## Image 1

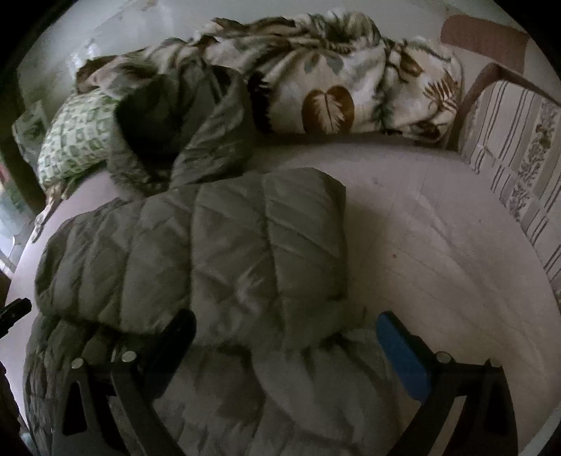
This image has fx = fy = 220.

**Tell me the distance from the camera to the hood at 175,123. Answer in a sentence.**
The estimated depth of the hood at 175,123 from the camera is 32.0 cm.

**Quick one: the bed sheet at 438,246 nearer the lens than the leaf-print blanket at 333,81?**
yes

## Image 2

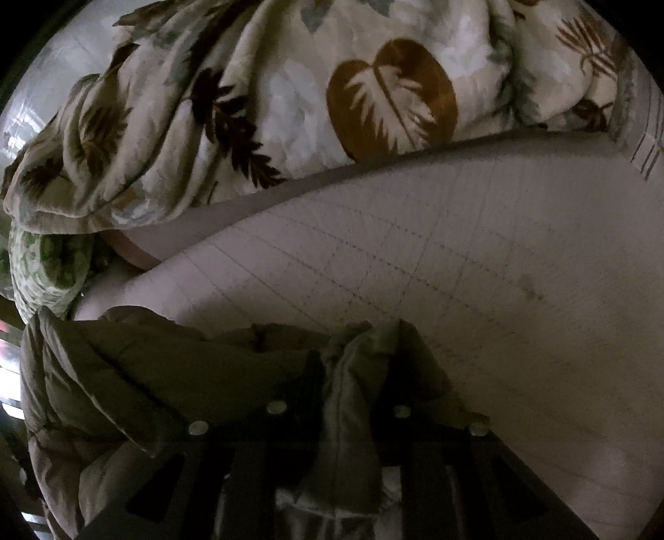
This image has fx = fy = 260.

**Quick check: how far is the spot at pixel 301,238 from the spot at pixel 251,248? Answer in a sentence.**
Measured in 3D, the distance from the spot at pixel 301,238 to the spot at pixel 251,248 is 5.8 cm.

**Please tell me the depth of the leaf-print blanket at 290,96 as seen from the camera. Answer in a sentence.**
The distance between the camera and the leaf-print blanket at 290,96 comes out to 16.7 cm.

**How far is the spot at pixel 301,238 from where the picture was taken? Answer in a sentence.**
The camera sees the spot at pixel 301,238 at a depth of 23.5 cm.

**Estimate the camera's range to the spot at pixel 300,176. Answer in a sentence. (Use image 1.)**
The camera is separated from the spot at pixel 300,176 by 21.3 cm.

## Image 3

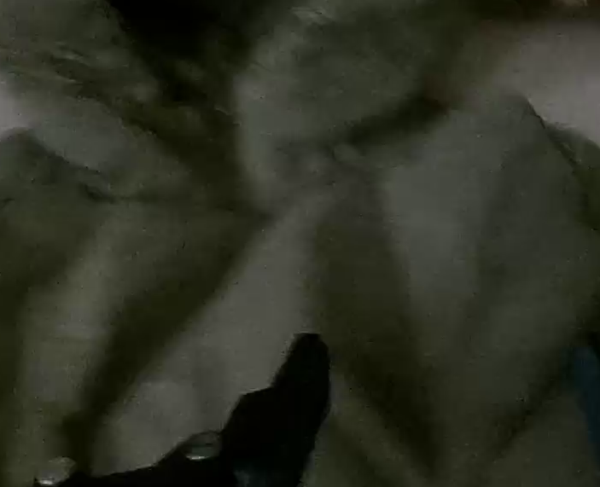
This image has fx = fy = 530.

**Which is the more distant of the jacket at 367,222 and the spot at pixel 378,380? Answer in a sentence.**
Looking at the jacket at 367,222 and the spot at pixel 378,380, the one further back is the jacket at 367,222.

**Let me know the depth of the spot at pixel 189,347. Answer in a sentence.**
The estimated depth of the spot at pixel 189,347 from the camera is 19.6 cm.

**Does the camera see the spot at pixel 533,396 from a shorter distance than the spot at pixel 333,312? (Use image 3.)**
yes

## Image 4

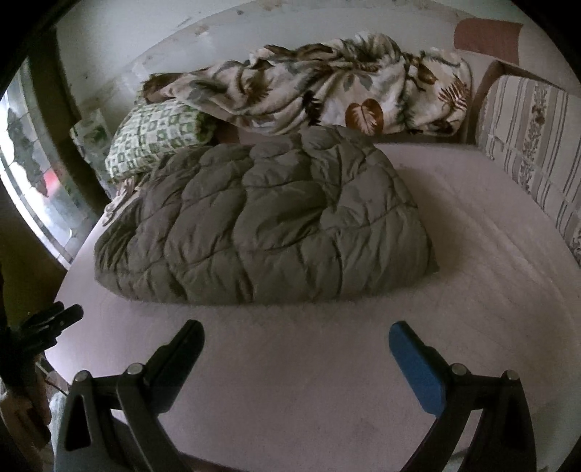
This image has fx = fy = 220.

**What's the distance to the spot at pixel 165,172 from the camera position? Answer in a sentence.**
The range from the camera to the spot at pixel 165,172 is 34.2 cm.

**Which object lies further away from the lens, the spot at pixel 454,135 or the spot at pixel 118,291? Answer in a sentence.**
Given the spot at pixel 454,135 and the spot at pixel 118,291, the farther one from the lens is the spot at pixel 454,135.

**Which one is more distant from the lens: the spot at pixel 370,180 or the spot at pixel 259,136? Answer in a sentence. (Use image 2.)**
Of the spot at pixel 370,180 and the spot at pixel 259,136, the more remote from the camera is the spot at pixel 370,180.

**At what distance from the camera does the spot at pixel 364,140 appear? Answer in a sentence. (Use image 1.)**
Seen from the camera, the spot at pixel 364,140 lies at a depth of 43.3 cm.

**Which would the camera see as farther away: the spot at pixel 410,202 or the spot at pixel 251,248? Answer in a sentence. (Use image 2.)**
Seen from the camera, of the spot at pixel 410,202 and the spot at pixel 251,248 the further one is the spot at pixel 251,248.

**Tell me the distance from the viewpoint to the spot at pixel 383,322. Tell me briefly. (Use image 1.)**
The spot at pixel 383,322 sits 9.7 cm from the camera.

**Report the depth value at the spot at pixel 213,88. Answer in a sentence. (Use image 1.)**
From where the picture was taken, the spot at pixel 213,88 is about 26.6 cm away.

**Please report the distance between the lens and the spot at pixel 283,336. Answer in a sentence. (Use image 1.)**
The depth at the spot at pixel 283,336 is 14.7 cm.

